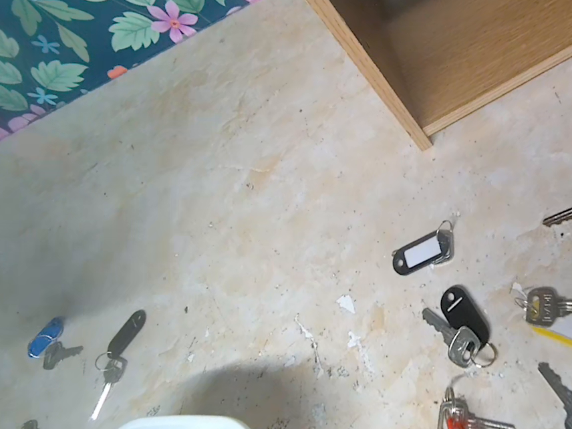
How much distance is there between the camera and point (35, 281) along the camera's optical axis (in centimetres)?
66.9

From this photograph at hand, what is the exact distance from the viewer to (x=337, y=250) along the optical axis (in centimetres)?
39.5

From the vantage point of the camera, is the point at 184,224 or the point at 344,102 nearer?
the point at 344,102

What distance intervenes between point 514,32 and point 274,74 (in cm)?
27.9

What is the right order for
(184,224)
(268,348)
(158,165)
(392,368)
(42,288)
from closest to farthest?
1. (392,368)
2. (268,348)
3. (184,224)
4. (158,165)
5. (42,288)

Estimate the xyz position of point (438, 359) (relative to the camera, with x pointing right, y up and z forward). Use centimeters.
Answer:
(10.6, -9.6, 30.2)

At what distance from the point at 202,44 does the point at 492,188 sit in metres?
0.468

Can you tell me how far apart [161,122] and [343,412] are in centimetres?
43.5

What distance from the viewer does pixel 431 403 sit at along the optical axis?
29.4cm

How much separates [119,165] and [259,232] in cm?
27.4

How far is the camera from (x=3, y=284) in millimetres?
710

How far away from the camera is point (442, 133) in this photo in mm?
370

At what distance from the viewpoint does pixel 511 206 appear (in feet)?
1.003

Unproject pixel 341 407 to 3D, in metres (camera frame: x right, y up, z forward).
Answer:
(0.042, -0.134, 0.338)

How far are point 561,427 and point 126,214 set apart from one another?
0.515 meters

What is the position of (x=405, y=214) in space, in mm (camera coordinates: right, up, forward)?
(98, 0, 363)

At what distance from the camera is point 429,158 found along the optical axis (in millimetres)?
369

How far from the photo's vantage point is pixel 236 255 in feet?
1.543

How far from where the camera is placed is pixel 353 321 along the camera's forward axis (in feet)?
1.178

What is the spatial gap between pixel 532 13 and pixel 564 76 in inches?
2.54

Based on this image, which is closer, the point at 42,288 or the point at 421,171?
the point at 421,171

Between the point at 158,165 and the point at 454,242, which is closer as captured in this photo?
the point at 454,242

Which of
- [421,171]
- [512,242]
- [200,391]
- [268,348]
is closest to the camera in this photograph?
[512,242]
